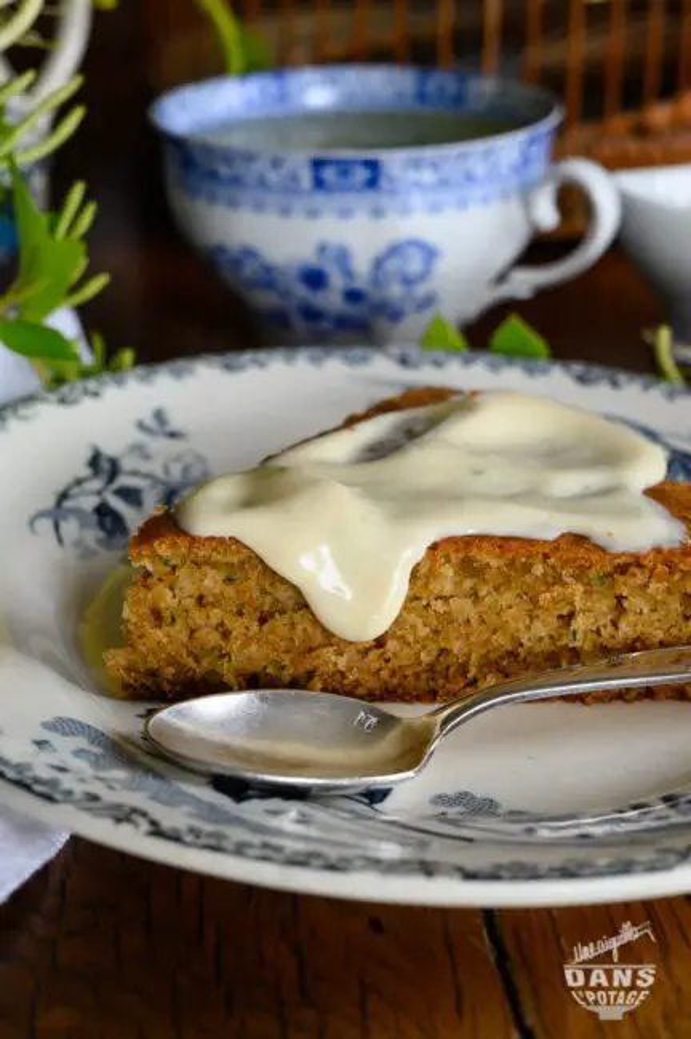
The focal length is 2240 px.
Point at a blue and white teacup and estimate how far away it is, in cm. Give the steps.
Position in the image: (373, 194)
Edge pixels: (168, 178), (616, 213)
Apparent size = sqrt((616 - 168)**2 + (213 - 178)**2) = 449 px
Actual size ~ 10.6 cm
Depth = focal length * actual size / apparent size = 2240 * 10.6 / 449 = 52.9 cm
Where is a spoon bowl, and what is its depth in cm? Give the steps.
Position in the image: (293, 737)
Edge pixels: (146, 728), (427, 747)
Apparent size = sqrt((427 - 146)**2 + (747 - 728)**2) = 282 px
Actual size ~ 4.6 cm
Depth = focal length * actual size / apparent size = 2240 * 4.6 / 282 = 36.5 cm
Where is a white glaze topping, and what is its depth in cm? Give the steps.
Position in the image: (431, 497)
Edge pixels: (181, 526), (666, 459)
Apparent size = sqrt((666 - 181)**2 + (526 - 459)**2) = 490 px
Actual size ~ 8.6 cm
Depth = focal length * actual size / apparent size = 2240 * 8.6 / 490 = 39.3 cm
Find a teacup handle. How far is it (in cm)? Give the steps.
Position in the image: (552, 218)
Edge pixels: (522, 298), (602, 168)
Apparent size = sqrt((602 - 522)**2 + (298 - 168)**2) = 153 px
Actual size ~ 3.7 cm
Depth = focal length * actual size / apparent size = 2240 * 3.7 / 153 = 54.2 cm
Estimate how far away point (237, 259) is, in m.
0.530
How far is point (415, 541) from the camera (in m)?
0.381
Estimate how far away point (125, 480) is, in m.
0.442
